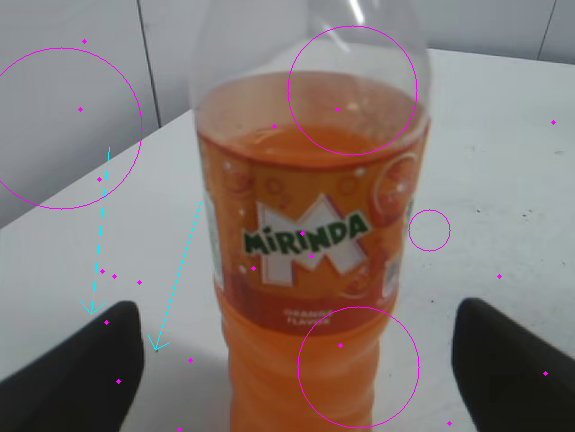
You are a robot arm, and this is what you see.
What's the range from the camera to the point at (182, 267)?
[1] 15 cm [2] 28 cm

[2] 28 cm

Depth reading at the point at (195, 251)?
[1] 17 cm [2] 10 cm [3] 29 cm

[3] 29 cm

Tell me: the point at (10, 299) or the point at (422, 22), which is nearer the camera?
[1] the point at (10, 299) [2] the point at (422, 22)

[1] the point at (10, 299)

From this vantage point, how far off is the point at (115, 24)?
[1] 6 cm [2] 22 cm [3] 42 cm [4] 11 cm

[3] 42 cm

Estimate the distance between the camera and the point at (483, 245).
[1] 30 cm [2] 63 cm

[1] 30 cm

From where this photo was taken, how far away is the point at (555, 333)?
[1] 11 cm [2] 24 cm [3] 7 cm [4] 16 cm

[2] 24 cm

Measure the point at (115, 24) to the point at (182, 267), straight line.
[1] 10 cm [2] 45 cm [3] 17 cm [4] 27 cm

[4] 27 cm

